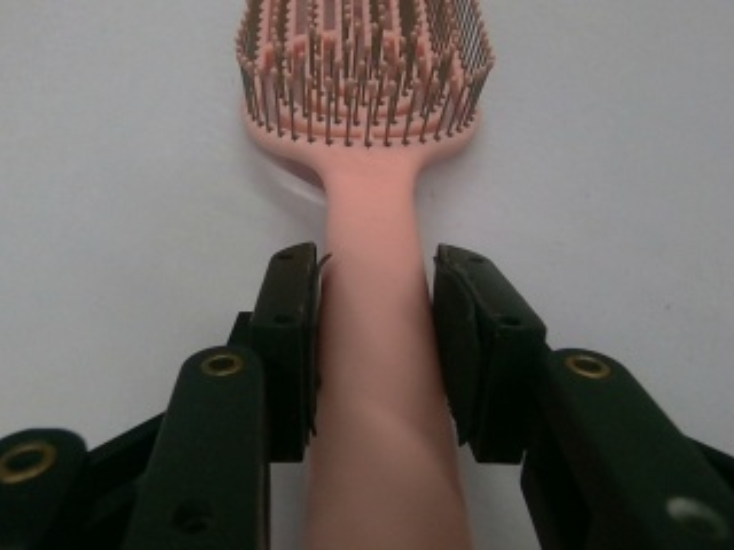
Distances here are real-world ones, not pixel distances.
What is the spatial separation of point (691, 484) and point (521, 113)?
0.453 feet

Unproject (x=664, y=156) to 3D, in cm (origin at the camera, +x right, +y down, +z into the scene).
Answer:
(9.1, -3.7, 15.9)

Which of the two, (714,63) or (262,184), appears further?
(714,63)

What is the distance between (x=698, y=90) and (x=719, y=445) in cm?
12.3

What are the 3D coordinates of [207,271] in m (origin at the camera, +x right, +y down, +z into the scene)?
(-0.042, -0.001, 0.127)

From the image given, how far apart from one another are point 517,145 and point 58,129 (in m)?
0.142

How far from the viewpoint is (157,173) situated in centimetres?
14.2

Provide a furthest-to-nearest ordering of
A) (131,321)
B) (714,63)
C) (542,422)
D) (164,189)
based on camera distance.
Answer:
(714,63)
(164,189)
(131,321)
(542,422)

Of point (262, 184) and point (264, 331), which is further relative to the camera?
point (262, 184)

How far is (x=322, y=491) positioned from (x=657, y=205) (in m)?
0.130

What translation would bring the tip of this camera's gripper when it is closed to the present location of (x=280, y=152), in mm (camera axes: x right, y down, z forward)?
(-25, -40, 21)

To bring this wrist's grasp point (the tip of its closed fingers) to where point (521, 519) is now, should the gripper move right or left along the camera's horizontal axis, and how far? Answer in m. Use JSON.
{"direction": "right", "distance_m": 0.030}

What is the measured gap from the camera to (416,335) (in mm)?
85

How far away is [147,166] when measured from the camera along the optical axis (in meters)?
0.143

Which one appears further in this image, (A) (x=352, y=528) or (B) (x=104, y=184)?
(B) (x=104, y=184)

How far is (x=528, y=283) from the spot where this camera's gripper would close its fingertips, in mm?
45

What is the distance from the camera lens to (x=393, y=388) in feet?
0.253

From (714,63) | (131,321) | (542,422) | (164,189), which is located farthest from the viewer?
(714,63)

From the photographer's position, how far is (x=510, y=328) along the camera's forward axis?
6.5 centimetres

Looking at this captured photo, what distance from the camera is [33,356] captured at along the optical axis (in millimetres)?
113

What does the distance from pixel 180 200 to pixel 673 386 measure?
0.442ft

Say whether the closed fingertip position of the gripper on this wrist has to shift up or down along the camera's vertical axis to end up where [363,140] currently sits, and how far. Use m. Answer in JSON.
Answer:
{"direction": "up", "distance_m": 0.036}

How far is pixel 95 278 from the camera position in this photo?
124 millimetres

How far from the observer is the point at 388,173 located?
0.353ft

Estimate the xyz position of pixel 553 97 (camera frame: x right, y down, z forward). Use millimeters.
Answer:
(62, -59, 170)

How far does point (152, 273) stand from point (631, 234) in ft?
0.429

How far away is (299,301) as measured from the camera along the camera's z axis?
7.3cm
